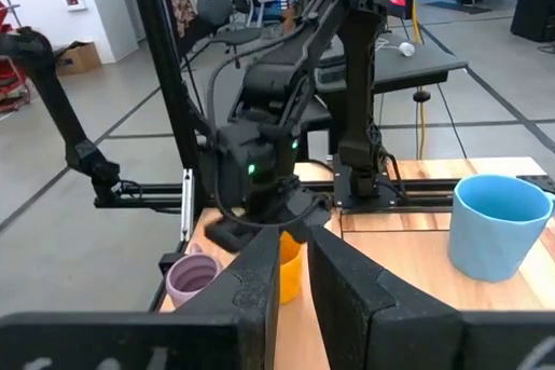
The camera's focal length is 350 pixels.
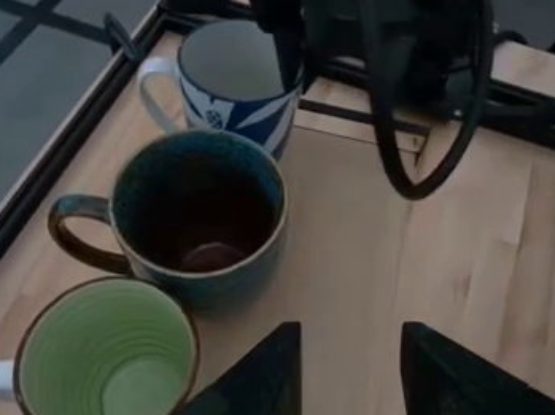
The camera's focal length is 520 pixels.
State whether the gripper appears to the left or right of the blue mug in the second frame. Right
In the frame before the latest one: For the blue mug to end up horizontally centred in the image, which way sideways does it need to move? Left
